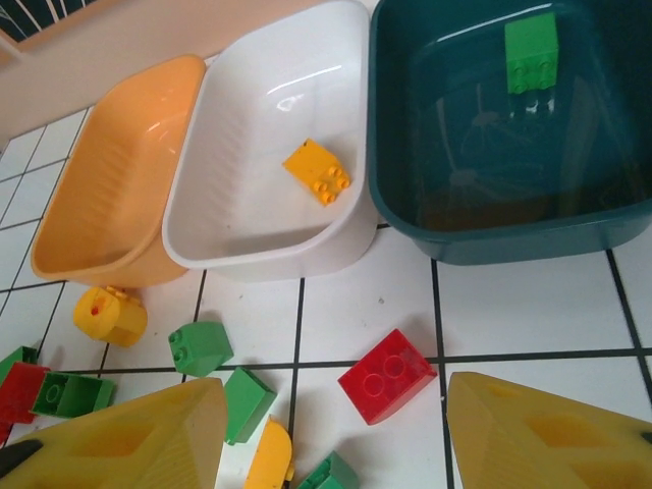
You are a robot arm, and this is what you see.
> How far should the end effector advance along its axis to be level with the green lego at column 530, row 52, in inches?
about 9.2 inches
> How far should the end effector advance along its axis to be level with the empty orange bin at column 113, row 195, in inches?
about 14.1 inches
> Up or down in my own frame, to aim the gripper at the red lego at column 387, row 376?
down
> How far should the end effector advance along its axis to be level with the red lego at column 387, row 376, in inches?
about 4.1 inches
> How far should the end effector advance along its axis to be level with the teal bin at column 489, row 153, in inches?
about 8.6 inches
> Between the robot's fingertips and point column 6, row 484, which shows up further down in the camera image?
point column 6, row 484
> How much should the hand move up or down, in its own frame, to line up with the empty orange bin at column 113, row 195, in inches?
2.9 inches down
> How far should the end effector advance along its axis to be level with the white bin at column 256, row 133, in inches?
about 13.6 inches
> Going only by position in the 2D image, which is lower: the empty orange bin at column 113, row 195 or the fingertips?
the fingertips
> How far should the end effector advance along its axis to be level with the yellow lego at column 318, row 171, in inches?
about 9.1 inches
